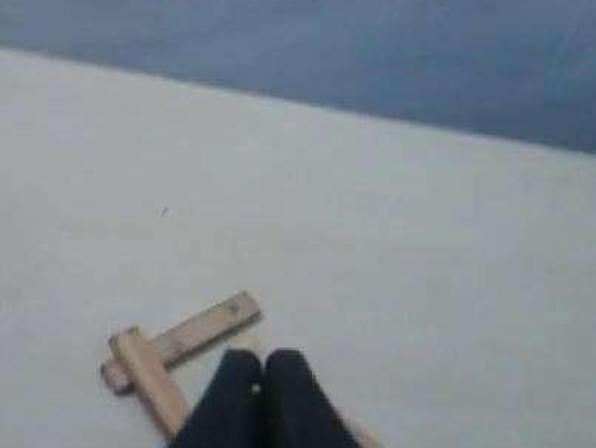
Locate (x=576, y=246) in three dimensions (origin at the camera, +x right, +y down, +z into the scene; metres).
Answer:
(0.232, 0.018, 0.628)

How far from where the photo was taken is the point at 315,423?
3.61 inches

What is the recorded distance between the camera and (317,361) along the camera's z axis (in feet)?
1.467

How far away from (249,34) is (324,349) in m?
0.377

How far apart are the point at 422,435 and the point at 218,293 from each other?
0.486 ft

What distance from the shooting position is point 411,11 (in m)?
0.742

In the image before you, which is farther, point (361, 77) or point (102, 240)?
point (361, 77)

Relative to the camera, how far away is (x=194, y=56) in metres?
0.717

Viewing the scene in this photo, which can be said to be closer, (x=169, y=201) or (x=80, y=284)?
(x=80, y=284)

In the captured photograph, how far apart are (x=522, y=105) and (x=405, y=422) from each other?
531 millimetres

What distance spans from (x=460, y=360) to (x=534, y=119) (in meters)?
0.479

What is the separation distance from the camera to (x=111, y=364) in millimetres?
392

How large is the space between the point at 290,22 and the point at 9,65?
11.26 inches

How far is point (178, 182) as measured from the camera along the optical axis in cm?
51.6

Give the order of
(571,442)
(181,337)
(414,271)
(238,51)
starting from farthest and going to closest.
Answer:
(238,51) > (414,271) > (571,442) > (181,337)

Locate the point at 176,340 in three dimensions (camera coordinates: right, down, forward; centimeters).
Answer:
(-7.0, 6.7, 41.6)

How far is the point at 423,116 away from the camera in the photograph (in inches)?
32.96

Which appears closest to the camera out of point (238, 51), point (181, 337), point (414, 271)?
point (181, 337)

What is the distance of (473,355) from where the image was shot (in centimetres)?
49.7

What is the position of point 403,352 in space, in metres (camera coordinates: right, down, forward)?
(0.067, 0.083, 0.477)

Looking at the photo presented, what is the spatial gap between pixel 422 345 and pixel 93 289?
0.706ft

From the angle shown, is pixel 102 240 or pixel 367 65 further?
pixel 367 65

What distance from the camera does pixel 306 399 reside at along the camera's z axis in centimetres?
9.8
